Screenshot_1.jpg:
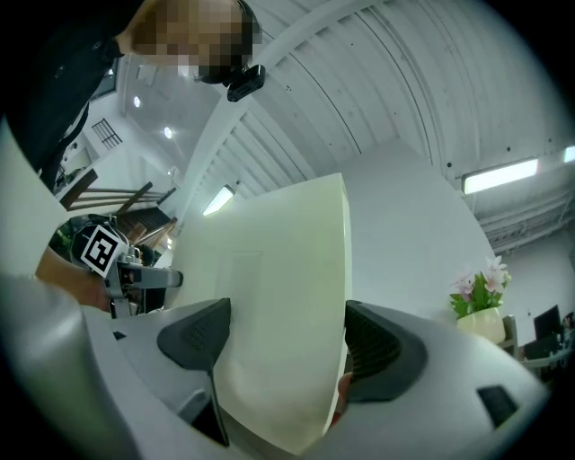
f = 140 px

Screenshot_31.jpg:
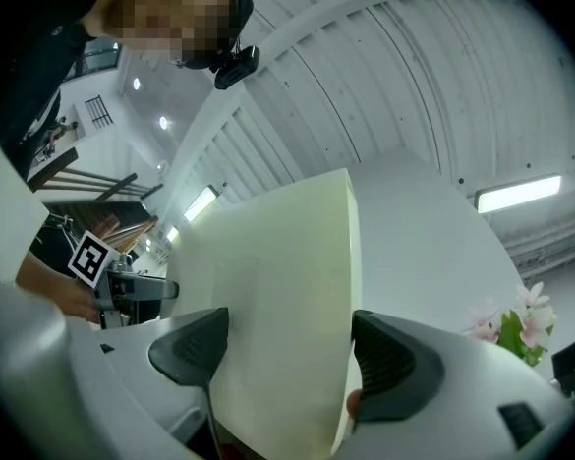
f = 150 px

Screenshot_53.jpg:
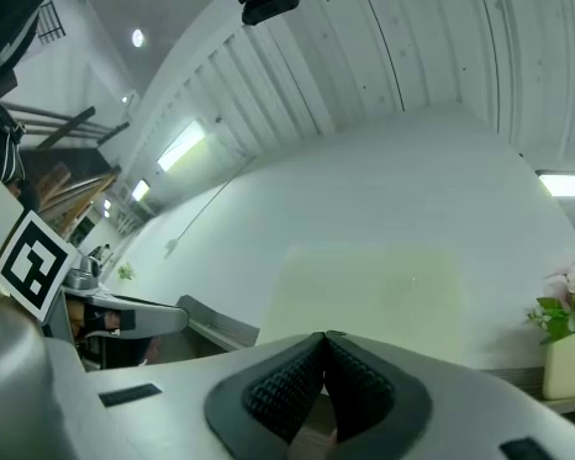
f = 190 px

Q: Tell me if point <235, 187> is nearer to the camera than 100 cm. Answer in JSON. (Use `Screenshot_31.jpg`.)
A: {"estimate": false}
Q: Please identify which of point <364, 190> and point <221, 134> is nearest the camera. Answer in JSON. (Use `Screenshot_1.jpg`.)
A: {"estimate": "point <364, 190>"}
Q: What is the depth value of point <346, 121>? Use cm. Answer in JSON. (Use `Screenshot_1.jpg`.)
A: {"estimate_cm": 121}
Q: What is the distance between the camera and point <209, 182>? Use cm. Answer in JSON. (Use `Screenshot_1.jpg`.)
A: {"estimate_cm": 257}
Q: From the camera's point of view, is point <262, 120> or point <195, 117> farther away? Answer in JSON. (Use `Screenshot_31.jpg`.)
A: {"estimate": "point <195, 117>"}
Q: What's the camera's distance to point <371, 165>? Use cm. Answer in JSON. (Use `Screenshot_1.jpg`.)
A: {"estimate_cm": 110}
